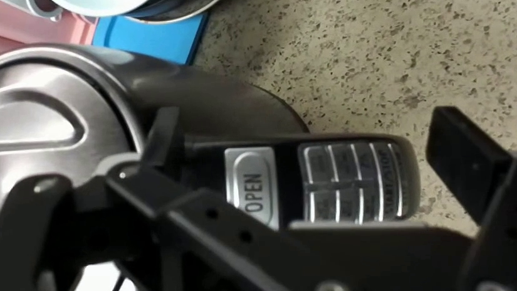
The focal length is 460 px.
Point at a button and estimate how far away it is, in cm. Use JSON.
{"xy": [341, 150], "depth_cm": 16.5}
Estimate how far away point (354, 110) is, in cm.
36.7
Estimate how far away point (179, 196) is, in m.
0.099
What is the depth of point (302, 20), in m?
0.393
